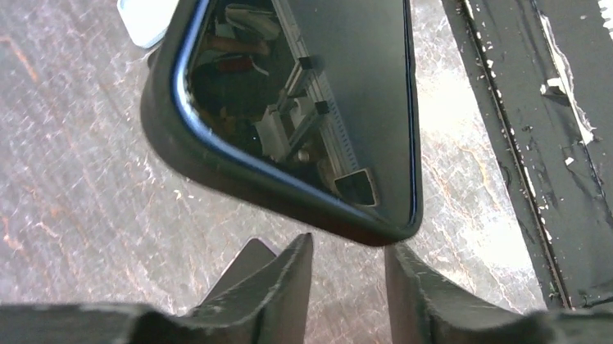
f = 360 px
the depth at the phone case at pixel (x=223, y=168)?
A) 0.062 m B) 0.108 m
A) 0.062 m
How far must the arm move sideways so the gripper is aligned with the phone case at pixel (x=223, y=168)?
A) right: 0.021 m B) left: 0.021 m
B) left: 0.021 m
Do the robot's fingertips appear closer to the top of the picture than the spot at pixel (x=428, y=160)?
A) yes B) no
B) no
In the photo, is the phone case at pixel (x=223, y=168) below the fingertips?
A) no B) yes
A) no
